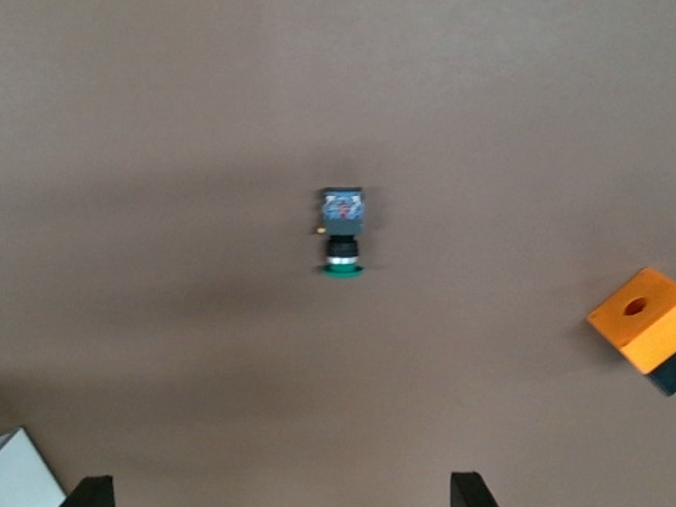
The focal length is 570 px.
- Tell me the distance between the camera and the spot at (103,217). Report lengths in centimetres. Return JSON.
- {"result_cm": 52.8}
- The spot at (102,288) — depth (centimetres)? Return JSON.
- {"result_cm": 54.7}
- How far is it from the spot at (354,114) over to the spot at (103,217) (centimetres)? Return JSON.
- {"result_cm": 25.0}
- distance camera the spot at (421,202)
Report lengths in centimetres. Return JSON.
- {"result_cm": 52.0}
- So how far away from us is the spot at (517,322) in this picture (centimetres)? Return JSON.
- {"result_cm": 55.0}
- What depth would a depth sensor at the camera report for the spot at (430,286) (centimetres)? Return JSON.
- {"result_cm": 54.2}
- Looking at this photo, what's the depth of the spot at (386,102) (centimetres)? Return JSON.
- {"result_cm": 49.6}
